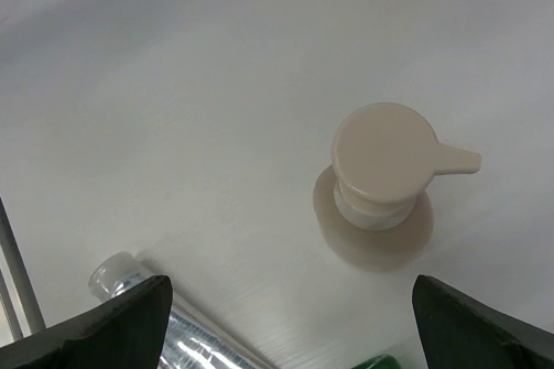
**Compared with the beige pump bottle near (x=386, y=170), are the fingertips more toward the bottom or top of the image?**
bottom

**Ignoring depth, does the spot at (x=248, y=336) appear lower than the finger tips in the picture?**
yes

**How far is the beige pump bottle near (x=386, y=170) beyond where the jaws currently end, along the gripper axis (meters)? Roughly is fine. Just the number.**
0.06

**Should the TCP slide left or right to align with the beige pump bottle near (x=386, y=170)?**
right

